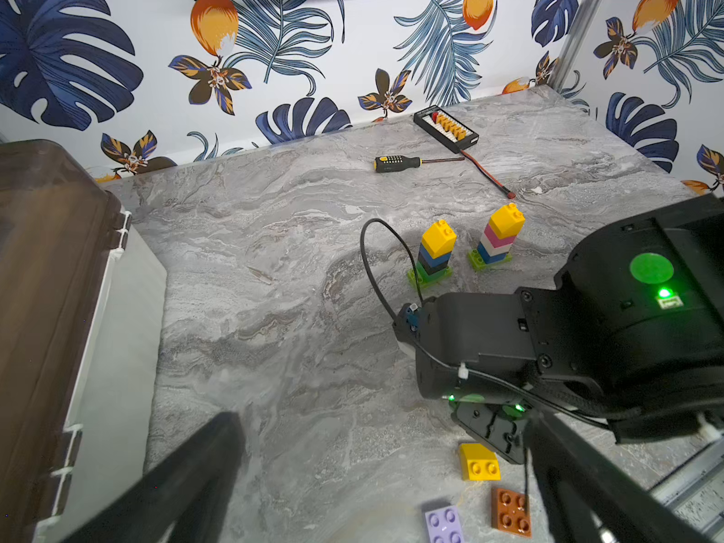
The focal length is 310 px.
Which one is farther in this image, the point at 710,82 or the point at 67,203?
the point at 710,82

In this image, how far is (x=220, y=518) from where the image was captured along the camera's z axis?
0.307ft

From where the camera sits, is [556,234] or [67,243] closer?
[67,243]

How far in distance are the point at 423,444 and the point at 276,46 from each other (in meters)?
0.65

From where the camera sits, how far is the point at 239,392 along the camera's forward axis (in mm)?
387

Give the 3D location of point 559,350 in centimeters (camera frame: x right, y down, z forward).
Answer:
(10.6, 3.9, 15.8)

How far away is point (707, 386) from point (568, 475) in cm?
9.9

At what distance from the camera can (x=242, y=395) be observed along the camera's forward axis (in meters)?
0.39

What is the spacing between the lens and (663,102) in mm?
608

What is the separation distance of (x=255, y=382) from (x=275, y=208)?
0.28 meters

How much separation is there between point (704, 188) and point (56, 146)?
1.06 meters

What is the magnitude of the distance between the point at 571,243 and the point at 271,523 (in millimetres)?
551

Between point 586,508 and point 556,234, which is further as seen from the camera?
point 556,234

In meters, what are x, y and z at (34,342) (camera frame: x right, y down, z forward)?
(-0.238, 0.048, 0.247)

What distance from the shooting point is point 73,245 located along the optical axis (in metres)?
0.30

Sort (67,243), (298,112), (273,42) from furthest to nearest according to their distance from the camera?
(298,112)
(273,42)
(67,243)

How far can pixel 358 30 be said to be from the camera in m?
0.58

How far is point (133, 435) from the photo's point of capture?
33.6 cm

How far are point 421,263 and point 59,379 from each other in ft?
1.23

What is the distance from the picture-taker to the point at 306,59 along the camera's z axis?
58.9cm

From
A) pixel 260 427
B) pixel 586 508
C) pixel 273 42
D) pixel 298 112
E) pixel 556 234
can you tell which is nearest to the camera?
pixel 586 508

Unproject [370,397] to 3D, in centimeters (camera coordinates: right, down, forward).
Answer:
(1.2, 14.0, 37.8)

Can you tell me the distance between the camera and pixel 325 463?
1.131 ft
